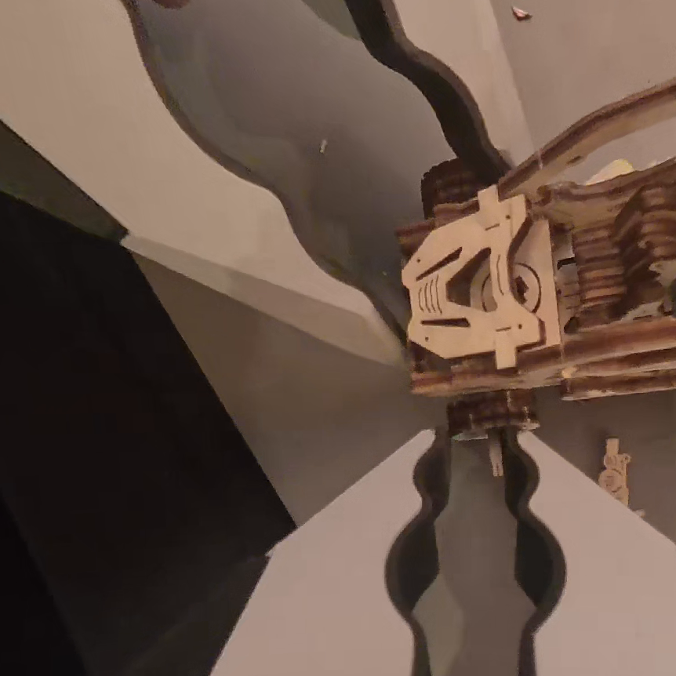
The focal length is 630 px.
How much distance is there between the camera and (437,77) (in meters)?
0.129

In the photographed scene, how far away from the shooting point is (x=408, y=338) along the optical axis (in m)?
0.144

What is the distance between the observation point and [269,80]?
0.205 metres

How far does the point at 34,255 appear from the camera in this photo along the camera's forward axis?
0.222 metres

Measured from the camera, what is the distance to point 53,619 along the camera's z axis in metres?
0.183

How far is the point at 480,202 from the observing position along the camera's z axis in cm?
13.0

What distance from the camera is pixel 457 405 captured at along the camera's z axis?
14.3cm

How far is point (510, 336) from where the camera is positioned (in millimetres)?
121

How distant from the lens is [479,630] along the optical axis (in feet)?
0.477
